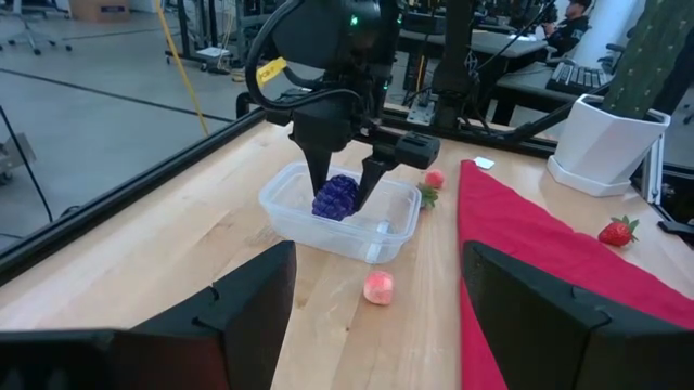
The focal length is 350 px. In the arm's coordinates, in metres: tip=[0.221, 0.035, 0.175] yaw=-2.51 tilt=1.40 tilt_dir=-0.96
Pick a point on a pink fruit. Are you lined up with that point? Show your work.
Pink fruit: pixel (377, 287)
Spot straight below the gripper: below the picture
Error right in the picture ≈ 0.035 m
Error up in the picture ≈ 0.156 m
Picture right, in the arm's axes = (cos(yaw), sin(yaw)) = (cos(-2.51), sin(-2.51)) = (-0.807, -0.590)
Picture up, in the arm's axes = (-sin(yaw), cos(yaw)) = (0.590, -0.807)
Move = error right × picture right + error up × picture up = 0.035 × (-0.807, -0.590) + 0.156 × (0.590, -0.807) = (0.064, -0.147) m
New position = tip + move = (0.221, 0.035) + (0.064, -0.147) = (0.285, -0.112) m
Distance to move = √(0.064² + (-0.147)²) = 0.160 m
Lined up (within 0.02 m)? 0.160 ≥ 0.02, so no
